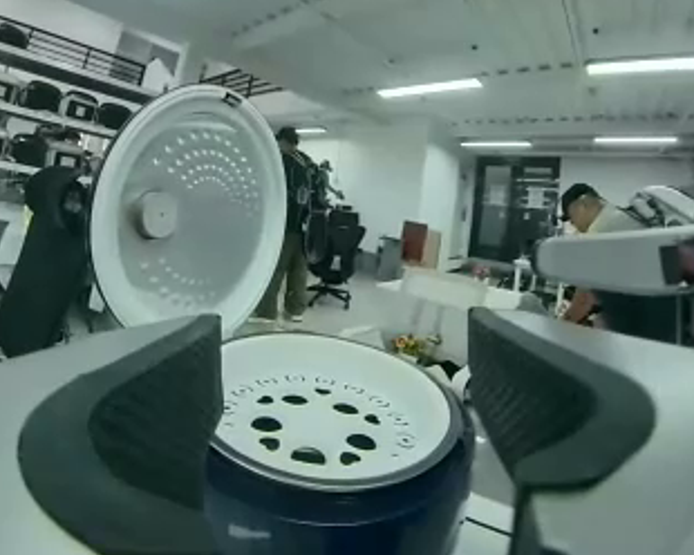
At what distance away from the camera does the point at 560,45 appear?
92.02 inches

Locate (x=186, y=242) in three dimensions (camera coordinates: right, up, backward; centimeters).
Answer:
(-15.8, 2.7, -32.1)

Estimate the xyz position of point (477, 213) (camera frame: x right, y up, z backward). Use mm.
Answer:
(2429, 1082, -5971)

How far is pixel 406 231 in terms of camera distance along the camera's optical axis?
5.543 metres

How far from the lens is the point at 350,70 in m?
3.736

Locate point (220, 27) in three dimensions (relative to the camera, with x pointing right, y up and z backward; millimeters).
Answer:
(-1459, 2637, -2877)

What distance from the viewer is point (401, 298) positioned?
1.809 metres

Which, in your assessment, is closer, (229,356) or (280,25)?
(229,356)

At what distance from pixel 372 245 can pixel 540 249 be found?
5672 millimetres

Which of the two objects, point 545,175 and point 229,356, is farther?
point 545,175

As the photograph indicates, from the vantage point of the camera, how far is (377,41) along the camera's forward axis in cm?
285.0

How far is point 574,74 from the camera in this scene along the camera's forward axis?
2846mm

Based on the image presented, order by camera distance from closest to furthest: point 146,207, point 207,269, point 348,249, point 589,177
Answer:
1. point 146,207
2. point 207,269
3. point 348,249
4. point 589,177

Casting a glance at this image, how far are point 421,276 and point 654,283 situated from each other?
5.535ft

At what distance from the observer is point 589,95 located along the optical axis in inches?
129.52

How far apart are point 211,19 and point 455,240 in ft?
17.215

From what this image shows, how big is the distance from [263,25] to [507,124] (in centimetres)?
423.3

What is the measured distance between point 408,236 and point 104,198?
548.2 centimetres

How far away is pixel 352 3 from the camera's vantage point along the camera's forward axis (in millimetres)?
2026

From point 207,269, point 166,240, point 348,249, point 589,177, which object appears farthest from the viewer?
point 589,177

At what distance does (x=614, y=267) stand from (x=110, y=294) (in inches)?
12.71

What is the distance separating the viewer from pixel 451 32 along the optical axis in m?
2.480

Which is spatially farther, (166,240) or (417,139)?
(417,139)
